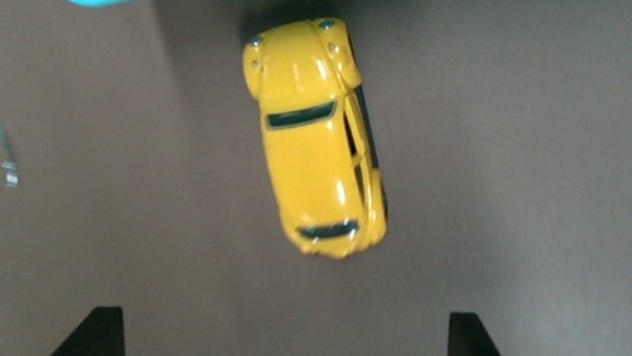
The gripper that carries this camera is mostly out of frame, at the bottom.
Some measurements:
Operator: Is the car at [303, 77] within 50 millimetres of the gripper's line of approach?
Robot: no
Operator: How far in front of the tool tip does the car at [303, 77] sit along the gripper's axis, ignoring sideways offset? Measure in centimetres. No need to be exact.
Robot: 7
